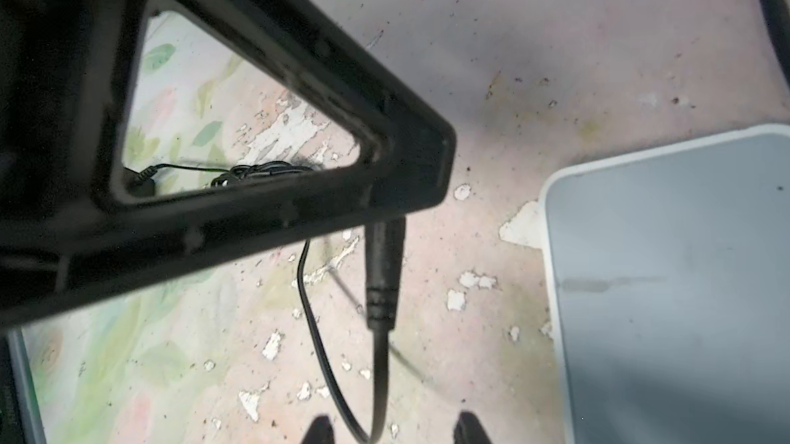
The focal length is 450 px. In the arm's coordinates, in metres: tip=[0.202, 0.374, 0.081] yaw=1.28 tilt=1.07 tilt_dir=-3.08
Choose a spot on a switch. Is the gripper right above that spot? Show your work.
Switch: at (739, 349)
Where the gripper would land: (494, 438)
Error right in the image ≈ 0.069 m
Error up in the image ≈ 0.017 m
Image right, in the arm's axes = (cos(yaw), sin(yaw)) = (cos(1.28), sin(1.28)) = (0.287, 0.958)
Image up, in the arm's axes = (-sin(yaw), cos(yaw)) = (-0.958, 0.287)
Move = error right × image right + error up × image up = 0.069 × (0.287, 0.958) + 0.017 × (-0.958, 0.287) = (0.004, 0.071) m
New position = tip + move = (0.202, 0.374) + (0.004, 0.071) = (0.206, 0.445) m
Length of the move = √(0.004² + 0.071²) = 0.071 m
Lined up (within 0.02 m)? 0.071 ≥ 0.02, so no
